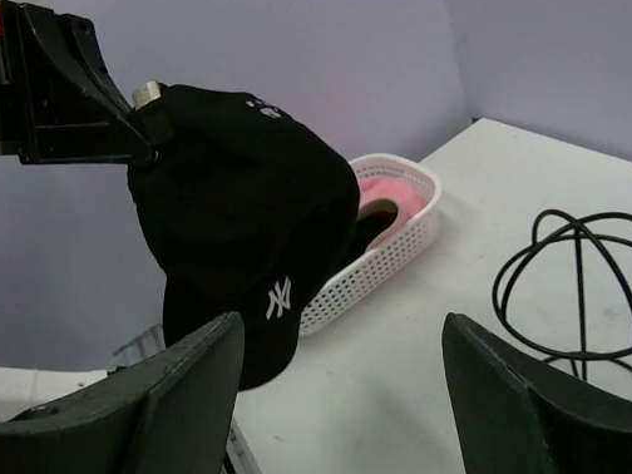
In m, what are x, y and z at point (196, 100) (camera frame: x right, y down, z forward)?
(-0.078, -0.089, 0.330)

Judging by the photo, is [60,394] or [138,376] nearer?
[138,376]

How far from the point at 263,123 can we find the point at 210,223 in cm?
7.7

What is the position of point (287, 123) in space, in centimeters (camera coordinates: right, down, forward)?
(-1.9, -7.9, 35.0)

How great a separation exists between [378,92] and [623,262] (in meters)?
0.515

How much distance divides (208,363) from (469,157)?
864 mm

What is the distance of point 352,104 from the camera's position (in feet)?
2.961

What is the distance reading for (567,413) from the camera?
67 millimetres

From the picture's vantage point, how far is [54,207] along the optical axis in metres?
0.735

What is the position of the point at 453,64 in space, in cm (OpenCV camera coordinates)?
(27.2, -34.1, 97.1)

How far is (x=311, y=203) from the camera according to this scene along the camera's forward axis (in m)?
0.353

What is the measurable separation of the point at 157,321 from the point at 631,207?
781mm

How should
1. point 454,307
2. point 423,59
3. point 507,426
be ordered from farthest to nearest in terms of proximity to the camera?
point 423,59
point 454,307
point 507,426

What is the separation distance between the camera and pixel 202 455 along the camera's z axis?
0.359 ft

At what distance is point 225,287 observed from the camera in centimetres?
36.0

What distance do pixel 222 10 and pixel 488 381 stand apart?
0.753 m

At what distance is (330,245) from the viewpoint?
1.255 feet

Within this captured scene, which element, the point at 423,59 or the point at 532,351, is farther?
the point at 423,59

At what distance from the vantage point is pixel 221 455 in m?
0.125

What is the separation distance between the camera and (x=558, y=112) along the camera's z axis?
819 mm

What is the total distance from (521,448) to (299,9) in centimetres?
81.2

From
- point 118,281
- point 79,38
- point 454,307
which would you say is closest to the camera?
point 79,38

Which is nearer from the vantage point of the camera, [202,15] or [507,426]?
[507,426]
